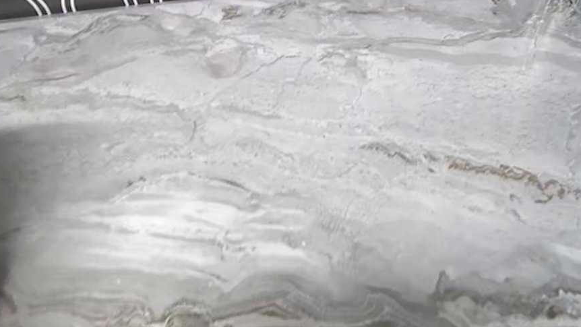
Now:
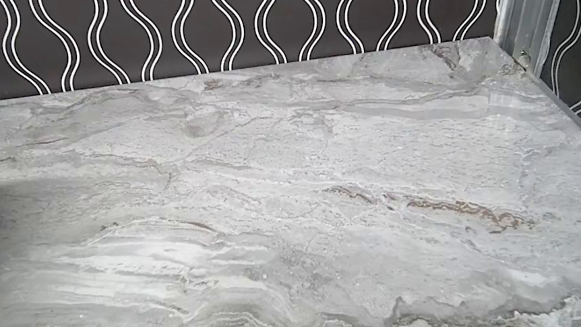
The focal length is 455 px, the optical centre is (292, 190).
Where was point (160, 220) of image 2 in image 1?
[189, 176]
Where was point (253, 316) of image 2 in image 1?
[295, 287]
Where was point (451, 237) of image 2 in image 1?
[495, 206]
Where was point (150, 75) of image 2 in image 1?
out of view
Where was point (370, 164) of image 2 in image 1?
[408, 117]
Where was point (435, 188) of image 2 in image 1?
[477, 148]
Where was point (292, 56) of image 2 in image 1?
out of view
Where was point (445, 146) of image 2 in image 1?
[488, 98]
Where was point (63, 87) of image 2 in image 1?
[64, 7]
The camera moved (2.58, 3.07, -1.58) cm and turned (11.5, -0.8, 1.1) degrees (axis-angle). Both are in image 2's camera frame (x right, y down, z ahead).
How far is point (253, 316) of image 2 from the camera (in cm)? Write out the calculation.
Match in image 1: (295, 287)
Lens distortion: small, but non-square pixels can throw off triangulation
Depth: about 23.3 cm
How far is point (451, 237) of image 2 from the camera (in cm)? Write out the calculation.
Match in image 1: (495, 206)
Lens distortion: small
Corrected for the turn = (495, 206) rotated by (-11.5, 0.8, -1.1) degrees = (509, 296)
Disparity in y = 296 - 237 = 59 px
Pixels from centre = 296 - 190 = 106 px
Depth = (focal length * move down - pixels from centre * move ahead) / disparity = (455 * 3.07 - 106 * (-1.58)) / 59 = (1396.85 - (-167.48)) / 59 = 1564.33 / 59 = 26.5 cm
